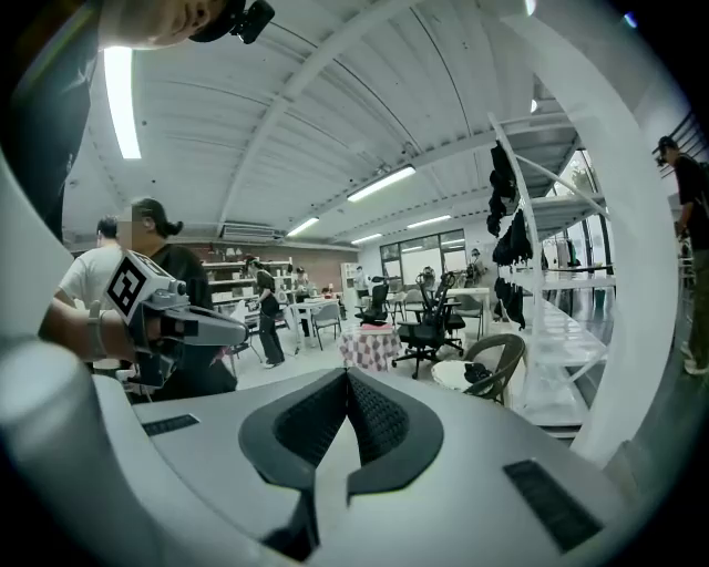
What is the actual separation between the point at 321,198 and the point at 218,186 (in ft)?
6.071

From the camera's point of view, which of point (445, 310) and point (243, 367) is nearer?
point (445, 310)

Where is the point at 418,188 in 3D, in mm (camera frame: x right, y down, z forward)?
(1281, -1867, 2859)

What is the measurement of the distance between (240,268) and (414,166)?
4.080 metres

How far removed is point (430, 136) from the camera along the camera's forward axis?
1.600 metres

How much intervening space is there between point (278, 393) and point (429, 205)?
4.295 metres

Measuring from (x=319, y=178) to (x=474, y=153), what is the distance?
243.9 centimetres

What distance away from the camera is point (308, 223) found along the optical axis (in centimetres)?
341.9

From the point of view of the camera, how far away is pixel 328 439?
74 mm

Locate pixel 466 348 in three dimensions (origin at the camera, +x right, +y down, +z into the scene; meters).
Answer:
(1.575, 0.861, 1.958)

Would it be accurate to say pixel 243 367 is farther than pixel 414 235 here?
No

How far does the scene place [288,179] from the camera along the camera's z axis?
2.337 metres

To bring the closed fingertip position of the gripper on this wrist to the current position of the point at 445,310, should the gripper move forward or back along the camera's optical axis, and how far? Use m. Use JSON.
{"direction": "forward", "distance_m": 1.728}

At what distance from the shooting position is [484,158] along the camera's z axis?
6.011ft

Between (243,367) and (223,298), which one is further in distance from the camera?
(223,298)

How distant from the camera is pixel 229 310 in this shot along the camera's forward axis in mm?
3244

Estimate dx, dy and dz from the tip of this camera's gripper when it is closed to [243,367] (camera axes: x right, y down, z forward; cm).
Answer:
(-163.2, 118.3, 202.8)

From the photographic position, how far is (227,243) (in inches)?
136.42

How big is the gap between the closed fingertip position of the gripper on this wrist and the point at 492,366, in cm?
147.2

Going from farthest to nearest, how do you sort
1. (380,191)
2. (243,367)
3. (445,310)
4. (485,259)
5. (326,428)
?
(485,259), (380,191), (243,367), (445,310), (326,428)

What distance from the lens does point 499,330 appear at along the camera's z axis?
82.87 inches

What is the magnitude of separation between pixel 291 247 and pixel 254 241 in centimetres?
98.9

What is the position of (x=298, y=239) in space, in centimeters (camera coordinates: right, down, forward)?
(-148.5, -127.6, 448.5)

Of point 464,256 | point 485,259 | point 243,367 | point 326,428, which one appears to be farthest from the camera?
point 464,256

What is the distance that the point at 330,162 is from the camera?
2079 millimetres

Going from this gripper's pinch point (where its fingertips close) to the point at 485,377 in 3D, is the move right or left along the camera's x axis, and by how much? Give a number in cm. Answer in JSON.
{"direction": "right", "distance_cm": 86.0}

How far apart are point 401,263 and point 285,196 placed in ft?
11.165
